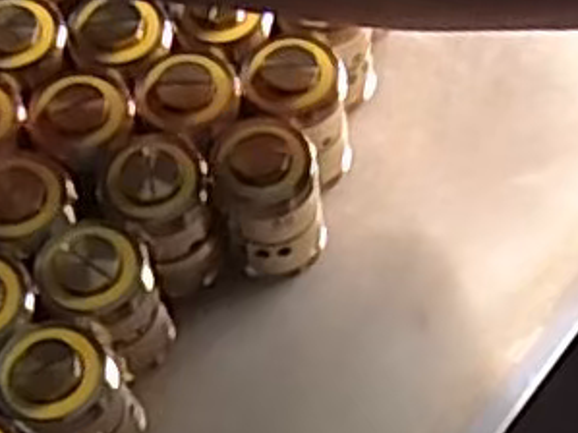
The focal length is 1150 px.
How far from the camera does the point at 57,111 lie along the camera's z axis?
0.43 meters

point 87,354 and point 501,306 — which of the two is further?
point 501,306

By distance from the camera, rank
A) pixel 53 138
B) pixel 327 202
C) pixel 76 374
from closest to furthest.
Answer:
1. pixel 76 374
2. pixel 53 138
3. pixel 327 202

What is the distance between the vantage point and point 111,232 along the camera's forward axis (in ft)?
1.34

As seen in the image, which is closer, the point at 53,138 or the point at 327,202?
the point at 53,138

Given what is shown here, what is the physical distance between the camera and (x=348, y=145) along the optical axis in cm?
49.1

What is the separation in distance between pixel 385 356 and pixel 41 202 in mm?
141

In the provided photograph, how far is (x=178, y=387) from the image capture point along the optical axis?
1.475 feet

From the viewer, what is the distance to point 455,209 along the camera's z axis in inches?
18.62

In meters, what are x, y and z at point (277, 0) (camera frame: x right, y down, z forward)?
(-0.003, -0.069, 0.378)

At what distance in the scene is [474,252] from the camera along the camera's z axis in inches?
18.27

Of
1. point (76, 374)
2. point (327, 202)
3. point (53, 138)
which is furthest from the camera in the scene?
point (327, 202)

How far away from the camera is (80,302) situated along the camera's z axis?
399 mm

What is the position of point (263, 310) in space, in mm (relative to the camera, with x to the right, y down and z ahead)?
(-10, 37, 459)

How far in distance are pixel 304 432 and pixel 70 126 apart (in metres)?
0.14

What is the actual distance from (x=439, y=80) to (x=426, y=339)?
0.389 ft

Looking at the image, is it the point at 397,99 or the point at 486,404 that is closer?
the point at 486,404

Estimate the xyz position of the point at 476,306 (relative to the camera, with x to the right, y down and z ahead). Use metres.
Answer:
(0.075, 0.036, 0.455)

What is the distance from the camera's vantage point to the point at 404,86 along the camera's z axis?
1.650 ft

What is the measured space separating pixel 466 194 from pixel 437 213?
0.01 m

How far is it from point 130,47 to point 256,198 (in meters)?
0.08

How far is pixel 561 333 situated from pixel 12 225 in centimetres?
21.1

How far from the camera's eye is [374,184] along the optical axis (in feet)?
1.58
